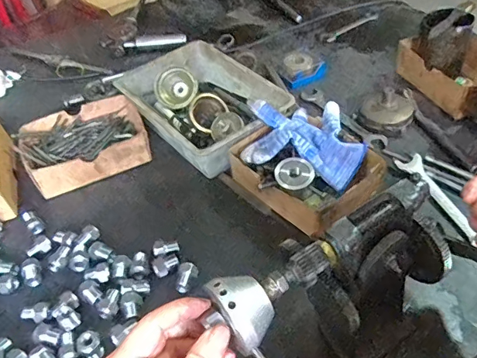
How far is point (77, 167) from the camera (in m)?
0.64
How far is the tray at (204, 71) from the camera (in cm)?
69.6
